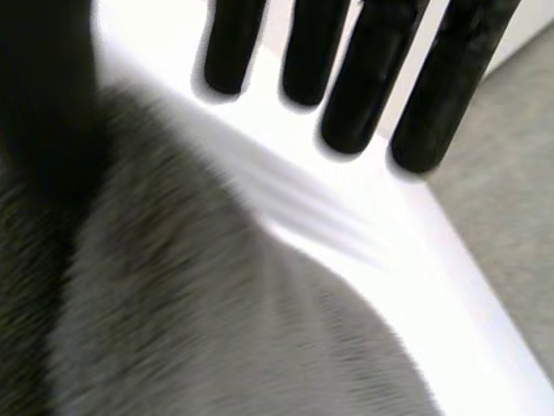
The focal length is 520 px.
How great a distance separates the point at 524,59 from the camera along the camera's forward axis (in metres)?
0.81

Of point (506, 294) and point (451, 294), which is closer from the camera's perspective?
point (451, 294)

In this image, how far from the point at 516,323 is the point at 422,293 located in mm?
249

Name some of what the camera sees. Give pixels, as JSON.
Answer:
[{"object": "towel", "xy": [206, 372]}]

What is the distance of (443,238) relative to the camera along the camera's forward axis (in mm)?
701

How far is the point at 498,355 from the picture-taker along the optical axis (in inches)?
21.39

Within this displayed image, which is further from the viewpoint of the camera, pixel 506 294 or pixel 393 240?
pixel 506 294

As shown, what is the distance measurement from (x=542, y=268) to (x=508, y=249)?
0.173 ft

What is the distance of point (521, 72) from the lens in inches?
31.67

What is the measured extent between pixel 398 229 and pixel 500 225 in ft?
0.78

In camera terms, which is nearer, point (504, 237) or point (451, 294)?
point (451, 294)

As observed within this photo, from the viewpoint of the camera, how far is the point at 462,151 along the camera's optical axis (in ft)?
2.72

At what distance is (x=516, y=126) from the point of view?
2.548 ft

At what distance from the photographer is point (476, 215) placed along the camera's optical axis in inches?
30.35

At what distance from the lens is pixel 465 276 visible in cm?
65.7

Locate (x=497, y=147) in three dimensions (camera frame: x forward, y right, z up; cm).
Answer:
(78.7, 33.1, 9.2)

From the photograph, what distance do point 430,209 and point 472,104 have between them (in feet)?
0.73

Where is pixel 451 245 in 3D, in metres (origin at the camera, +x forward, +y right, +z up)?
(0.703, 0.232, -0.049)
